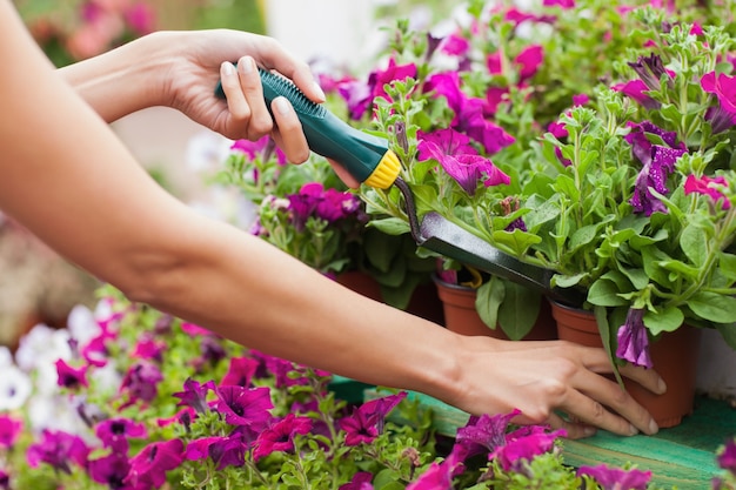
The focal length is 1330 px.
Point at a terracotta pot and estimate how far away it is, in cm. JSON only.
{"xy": [663, 361], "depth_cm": 98.2}
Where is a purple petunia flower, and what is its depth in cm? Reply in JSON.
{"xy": [653, 165], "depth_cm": 95.2}
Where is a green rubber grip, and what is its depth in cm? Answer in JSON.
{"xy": [333, 134], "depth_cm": 99.6}
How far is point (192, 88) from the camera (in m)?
1.104
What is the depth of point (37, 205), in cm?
79.7
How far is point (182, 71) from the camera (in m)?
1.106
